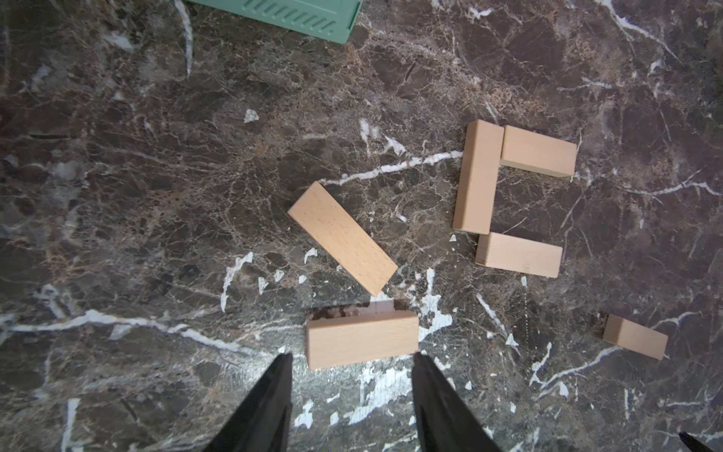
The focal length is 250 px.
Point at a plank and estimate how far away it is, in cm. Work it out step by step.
Pixel: (317, 212)
Edge pixels: (301, 196), (387, 281)
Apparent size = √((387 − 301)² + (281 − 196)²) = 121 px
True size ≈ 8.8 cm
Distance = focal length × true size / apparent size = 250 × 8.8 / 121 = 18.2 cm
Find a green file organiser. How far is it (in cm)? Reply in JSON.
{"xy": [325, 19], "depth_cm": 17.0}
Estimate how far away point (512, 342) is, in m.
0.254
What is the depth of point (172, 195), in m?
0.166
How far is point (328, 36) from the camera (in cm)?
18.6
